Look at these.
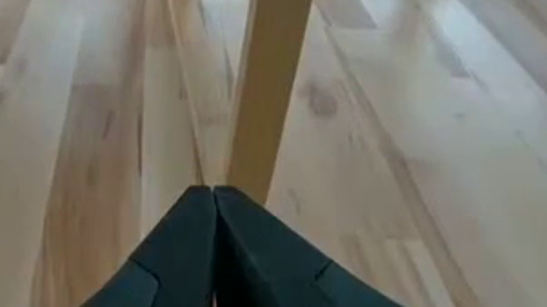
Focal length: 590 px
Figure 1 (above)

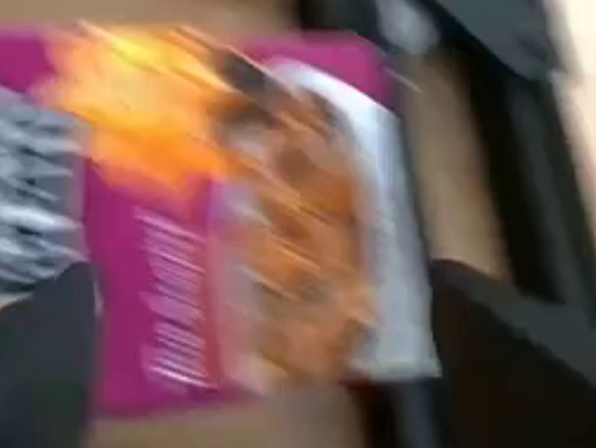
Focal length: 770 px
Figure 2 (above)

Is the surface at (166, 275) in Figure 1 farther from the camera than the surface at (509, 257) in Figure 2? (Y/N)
N.
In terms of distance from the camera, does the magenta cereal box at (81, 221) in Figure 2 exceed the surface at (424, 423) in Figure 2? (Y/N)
N.
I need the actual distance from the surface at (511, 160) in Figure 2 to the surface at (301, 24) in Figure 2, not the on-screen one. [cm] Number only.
7
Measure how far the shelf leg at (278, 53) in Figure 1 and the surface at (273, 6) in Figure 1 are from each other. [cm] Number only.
2
